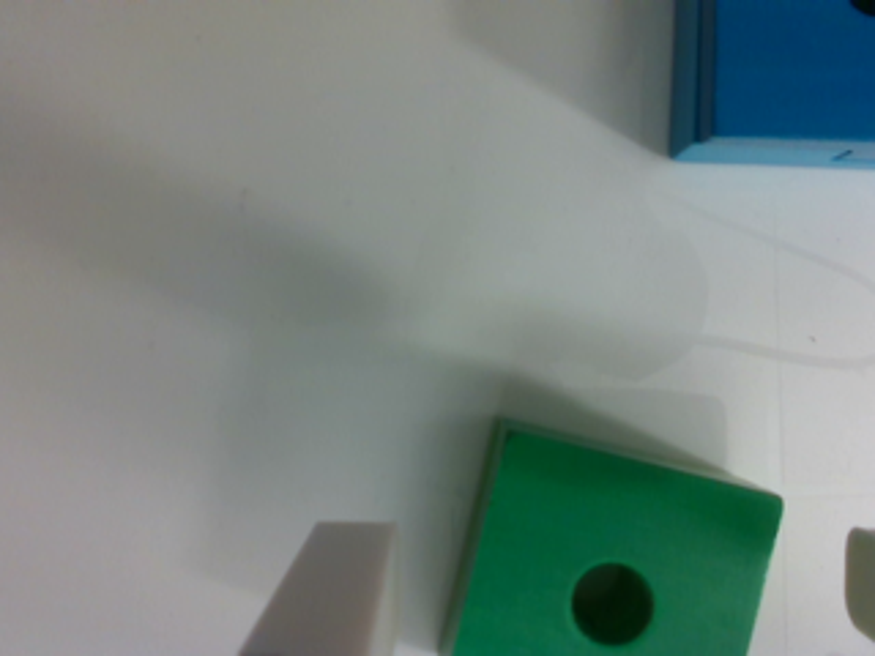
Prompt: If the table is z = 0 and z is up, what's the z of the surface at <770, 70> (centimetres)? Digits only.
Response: 2.7

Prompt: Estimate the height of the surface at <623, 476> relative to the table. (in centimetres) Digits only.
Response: 2.8

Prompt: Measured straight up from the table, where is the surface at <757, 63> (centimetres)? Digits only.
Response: 2.7

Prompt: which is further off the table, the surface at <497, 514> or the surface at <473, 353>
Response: surface at <497, 514>

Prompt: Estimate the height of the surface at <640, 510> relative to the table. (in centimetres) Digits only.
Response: 2.8

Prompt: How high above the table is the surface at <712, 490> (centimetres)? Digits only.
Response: 2.8

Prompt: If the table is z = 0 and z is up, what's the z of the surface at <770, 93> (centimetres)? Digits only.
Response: 2.7

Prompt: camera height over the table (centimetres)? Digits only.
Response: 19.9

